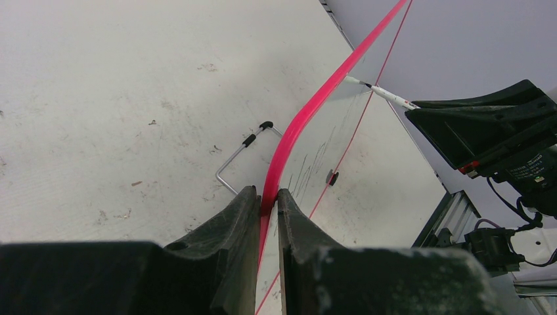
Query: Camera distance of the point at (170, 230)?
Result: 346 mm
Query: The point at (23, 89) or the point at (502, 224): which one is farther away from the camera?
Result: the point at (502, 224)
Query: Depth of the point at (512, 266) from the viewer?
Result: 475 mm
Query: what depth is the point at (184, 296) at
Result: 47 mm
